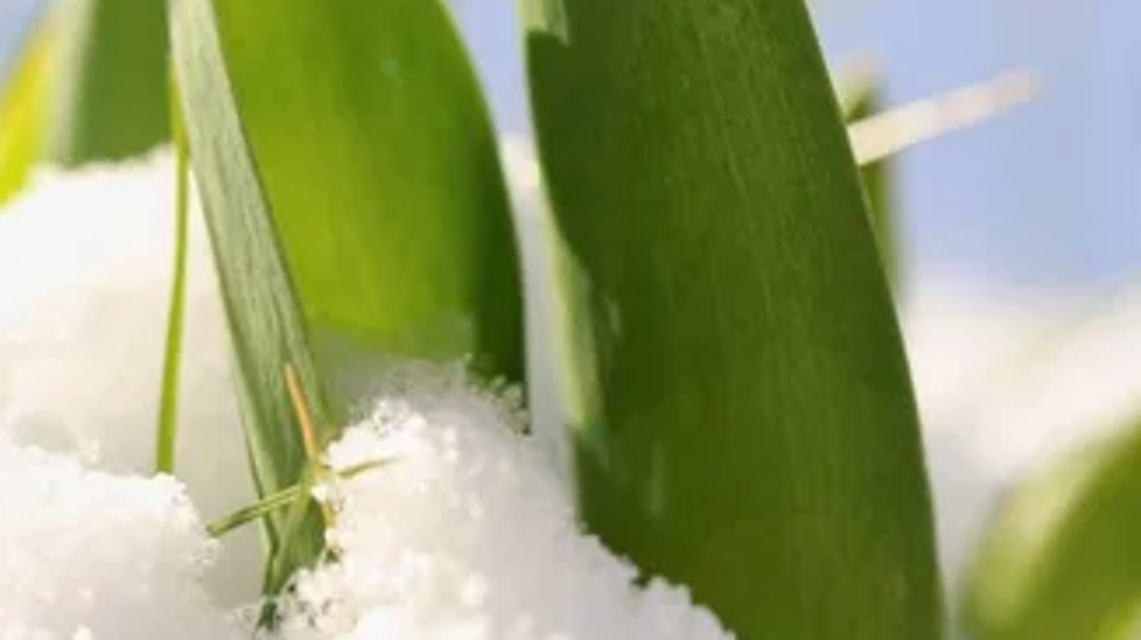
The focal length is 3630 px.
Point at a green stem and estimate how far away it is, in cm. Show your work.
Pixel: (173, 302)
Opposite edges: (166, 473), (173, 82)
Size in the image = sqrt((173 - 166)**2 + (473 - 82)**2) = 391 px
Real size ~ 2.7 cm
Distance = focal length * real size / size in the image = 3630 * 2.7 / 391 = 25.1 cm
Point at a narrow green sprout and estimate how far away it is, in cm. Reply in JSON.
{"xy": [698, 166], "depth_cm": 23.3}
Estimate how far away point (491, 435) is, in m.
0.24
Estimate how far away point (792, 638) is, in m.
0.24
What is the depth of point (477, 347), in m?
0.25
